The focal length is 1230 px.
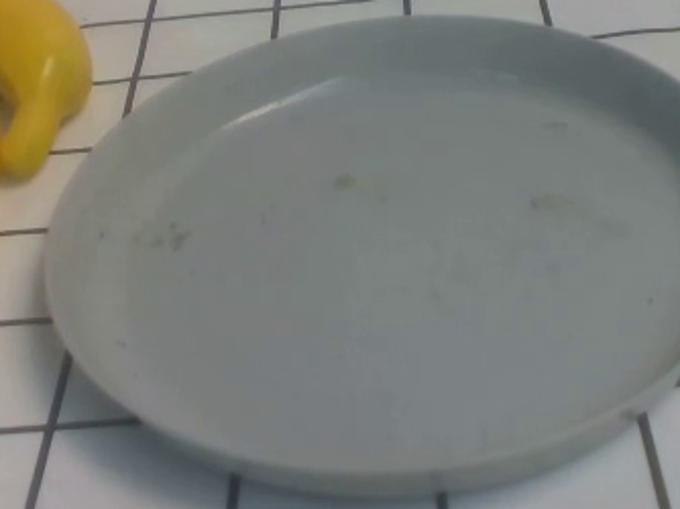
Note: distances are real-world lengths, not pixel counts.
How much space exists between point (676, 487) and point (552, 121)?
14.4cm

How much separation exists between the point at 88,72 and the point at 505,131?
0.15 metres

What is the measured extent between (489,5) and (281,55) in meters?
0.09

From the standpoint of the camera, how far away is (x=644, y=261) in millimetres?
334

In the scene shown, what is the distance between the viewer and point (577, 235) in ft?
1.13

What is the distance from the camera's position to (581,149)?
37.4 centimetres

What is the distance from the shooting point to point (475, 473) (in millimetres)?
276

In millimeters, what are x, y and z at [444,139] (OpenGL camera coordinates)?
(33, 36, -387)

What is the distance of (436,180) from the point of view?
1.221 ft

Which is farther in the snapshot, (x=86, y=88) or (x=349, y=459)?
(x=86, y=88)

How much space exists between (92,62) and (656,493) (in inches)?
10.50

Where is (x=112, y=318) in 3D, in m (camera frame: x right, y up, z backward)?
(-0.062, -0.018, -0.340)

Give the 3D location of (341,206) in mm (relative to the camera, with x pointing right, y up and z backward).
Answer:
(0, 14, -368)

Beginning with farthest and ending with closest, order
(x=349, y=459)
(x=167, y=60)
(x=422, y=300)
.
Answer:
(x=167, y=60) > (x=422, y=300) > (x=349, y=459)

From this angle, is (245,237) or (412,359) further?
(245,237)

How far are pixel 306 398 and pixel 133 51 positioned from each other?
0.19 meters

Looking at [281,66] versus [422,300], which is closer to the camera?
[422,300]

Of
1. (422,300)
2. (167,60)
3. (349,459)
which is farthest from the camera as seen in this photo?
(167,60)

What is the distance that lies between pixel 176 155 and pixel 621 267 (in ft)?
0.48

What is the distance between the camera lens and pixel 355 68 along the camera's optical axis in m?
0.41

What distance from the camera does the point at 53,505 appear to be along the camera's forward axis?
0.30 meters

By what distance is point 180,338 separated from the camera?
33.3 cm

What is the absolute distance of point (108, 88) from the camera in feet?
1.43
